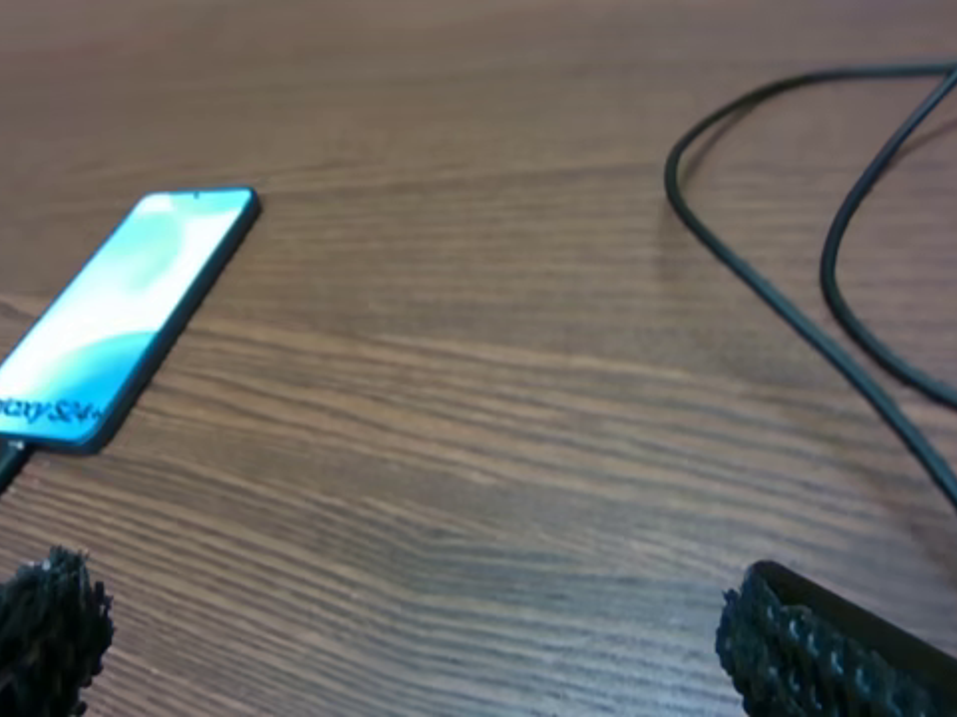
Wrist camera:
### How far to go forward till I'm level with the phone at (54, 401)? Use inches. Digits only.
5.9

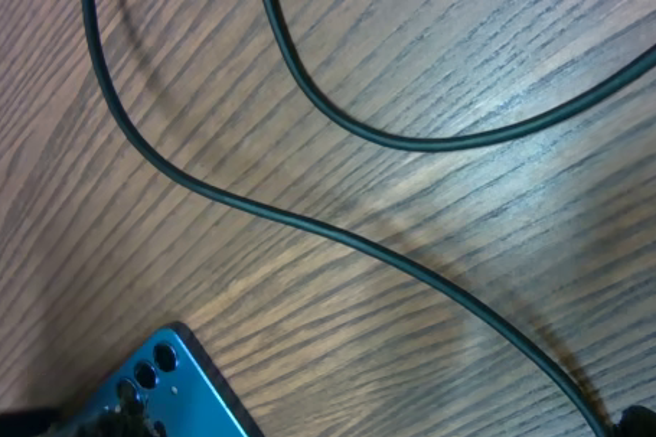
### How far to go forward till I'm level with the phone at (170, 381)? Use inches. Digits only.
3.8

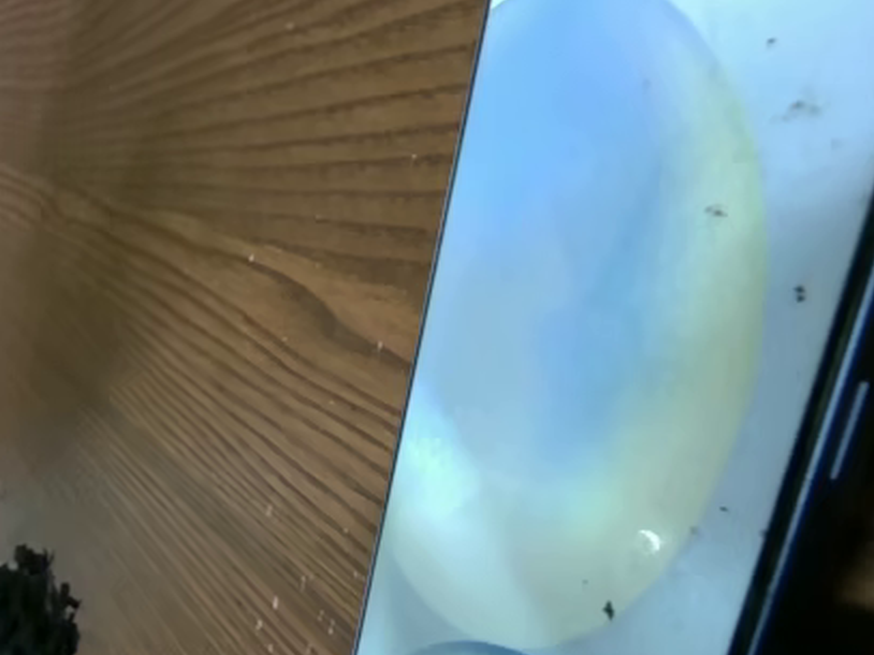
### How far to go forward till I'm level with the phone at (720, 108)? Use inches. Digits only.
0.8

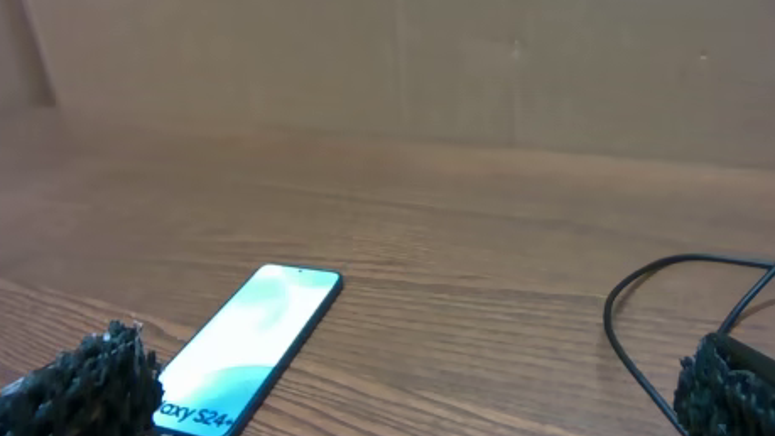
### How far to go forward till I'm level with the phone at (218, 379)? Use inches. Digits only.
7.0

